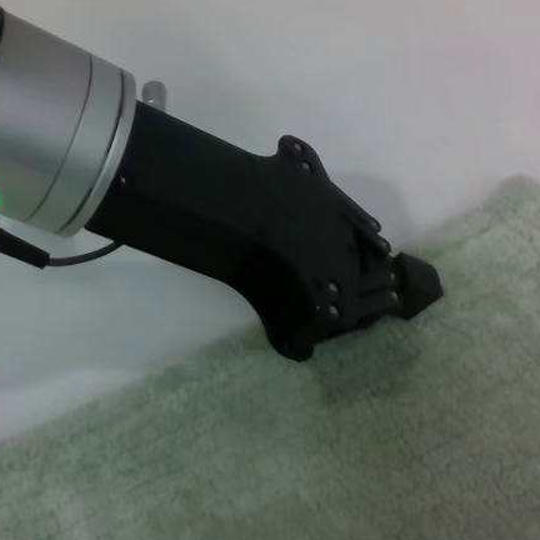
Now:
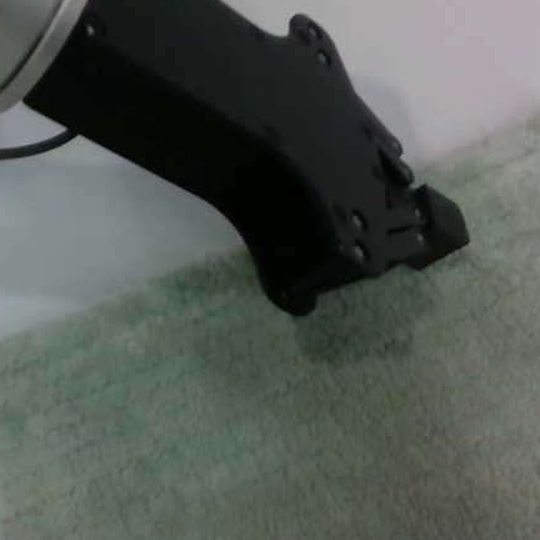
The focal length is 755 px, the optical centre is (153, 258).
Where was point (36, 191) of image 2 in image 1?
[96, 291]
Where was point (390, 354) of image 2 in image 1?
[376, 399]
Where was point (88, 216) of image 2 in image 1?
[136, 307]
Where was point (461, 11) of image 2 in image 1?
[430, 114]
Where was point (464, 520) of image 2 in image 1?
[438, 525]
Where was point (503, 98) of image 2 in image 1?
[465, 184]
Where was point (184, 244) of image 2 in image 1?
[211, 324]
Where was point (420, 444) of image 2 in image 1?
[402, 468]
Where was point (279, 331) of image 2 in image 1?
[288, 387]
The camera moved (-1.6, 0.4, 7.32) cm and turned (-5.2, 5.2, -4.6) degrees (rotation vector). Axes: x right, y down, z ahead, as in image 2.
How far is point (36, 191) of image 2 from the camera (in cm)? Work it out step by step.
Match in image 1: (96, 291)
Lens distortion: small
With the camera's turn undone = (96, 291) rotated by (5.2, -5.2, 4.6) degrees = (27, 215)
Shift in y = 215 - 191 = 24 px
Pixels from centre = 215 - 258 = -43 px
Depth = (focal length × move down - pixels from centre × move ahead) / shift = (755 × 0.4 - (-43) × 7.32) / 24 = (302 - (-314.76)) / 24 = 616.76 / 24 = 25.7 cm
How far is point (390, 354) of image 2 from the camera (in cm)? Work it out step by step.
Match in image 1: (376, 399)
Lens distortion: small
With the camera's turn undone = (376, 399) rotated by (5.2, -5.2, 4.6) degrees = (292, 341)
Shift in x = 292 - 390 = -98 px
Pixels from centre = 292 - 153 = 139 px
Depth = (focal length × move right - pixels from centre × move ahead) / shift = (755 × (-1.6) - 139 × 7.32) / (-98) = (-1208 - 1017.48) / (-98) = -2225.48 / (-98) = 22.7 cm
